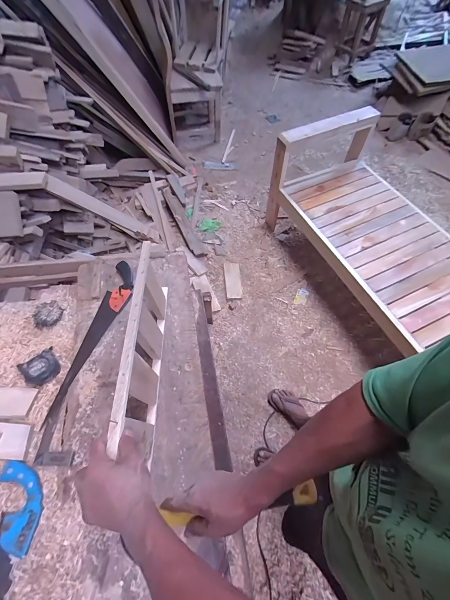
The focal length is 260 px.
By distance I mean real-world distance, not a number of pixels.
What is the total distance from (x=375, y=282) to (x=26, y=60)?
2.000 m

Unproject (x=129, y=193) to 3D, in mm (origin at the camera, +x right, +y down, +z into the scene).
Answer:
(-727, -807, 1980)

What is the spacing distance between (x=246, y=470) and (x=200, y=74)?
2.543 meters

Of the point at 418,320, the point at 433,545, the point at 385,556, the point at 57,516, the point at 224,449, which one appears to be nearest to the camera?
the point at 433,545

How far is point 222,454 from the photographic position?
956mm

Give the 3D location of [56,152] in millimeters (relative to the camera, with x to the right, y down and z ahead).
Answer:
(-844, -736, 1308)

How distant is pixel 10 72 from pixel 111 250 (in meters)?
0.916

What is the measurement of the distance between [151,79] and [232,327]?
1.965m

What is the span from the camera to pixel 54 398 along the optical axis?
705mm

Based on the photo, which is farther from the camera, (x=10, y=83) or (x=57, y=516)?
(x=10, y=83)

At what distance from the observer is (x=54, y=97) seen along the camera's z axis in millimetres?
1350

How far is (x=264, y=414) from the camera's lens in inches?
54.36

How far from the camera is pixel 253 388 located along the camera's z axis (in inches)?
57.40

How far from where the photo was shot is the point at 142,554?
308 mm

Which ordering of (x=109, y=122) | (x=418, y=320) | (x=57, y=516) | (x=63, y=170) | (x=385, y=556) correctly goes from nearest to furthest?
(x=385, y=556) < (x=57, y=516) < (x=418, y=320) < (x=63, y=170) < (x=109, y=122)

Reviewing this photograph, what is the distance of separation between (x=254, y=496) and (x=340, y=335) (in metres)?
1.407

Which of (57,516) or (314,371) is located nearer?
(57,516)

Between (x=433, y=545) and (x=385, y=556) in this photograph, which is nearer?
(x=433, y=545)

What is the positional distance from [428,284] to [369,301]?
0.288 m

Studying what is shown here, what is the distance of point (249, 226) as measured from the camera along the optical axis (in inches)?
79.90

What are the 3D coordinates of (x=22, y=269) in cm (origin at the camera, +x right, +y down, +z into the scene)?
(-73.5, -11.0, 94.7)

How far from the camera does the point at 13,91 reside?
1253 mm

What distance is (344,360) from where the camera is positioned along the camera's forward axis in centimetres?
155.3
